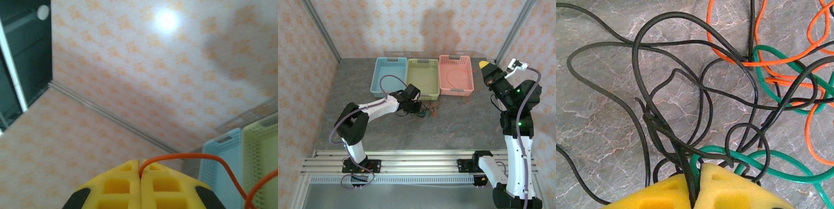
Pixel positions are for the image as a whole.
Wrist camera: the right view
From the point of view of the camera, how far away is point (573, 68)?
0.126 m

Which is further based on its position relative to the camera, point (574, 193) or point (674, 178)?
point (574, 193)

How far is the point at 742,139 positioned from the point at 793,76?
2.12 inches

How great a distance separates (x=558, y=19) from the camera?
120mm

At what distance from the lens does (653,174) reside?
148mm

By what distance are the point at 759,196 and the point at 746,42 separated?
0.356 feet

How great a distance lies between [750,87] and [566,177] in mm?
119

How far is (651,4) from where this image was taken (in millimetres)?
134

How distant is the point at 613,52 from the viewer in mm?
131

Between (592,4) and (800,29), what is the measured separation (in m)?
0.133

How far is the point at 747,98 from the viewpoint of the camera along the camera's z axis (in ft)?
0.539

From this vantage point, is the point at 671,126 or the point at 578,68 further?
the point at 671,126

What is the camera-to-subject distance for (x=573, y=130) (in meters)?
0.131

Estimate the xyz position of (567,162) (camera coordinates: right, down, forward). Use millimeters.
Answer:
(-67, 30, 133)

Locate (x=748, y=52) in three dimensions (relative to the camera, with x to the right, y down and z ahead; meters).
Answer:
(0.034, -0.033, 0.158)

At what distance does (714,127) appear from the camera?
0.159 m

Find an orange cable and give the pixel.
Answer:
(810, 47)

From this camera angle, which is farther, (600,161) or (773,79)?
(773,79)
